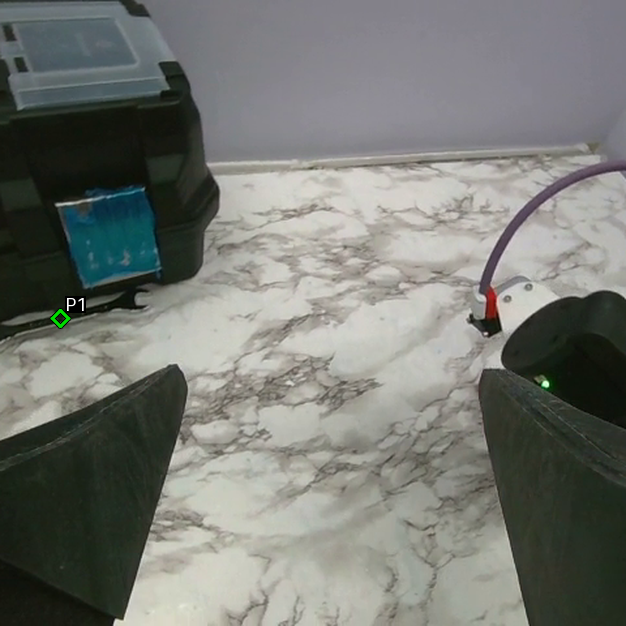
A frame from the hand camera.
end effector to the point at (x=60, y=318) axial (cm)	22.6
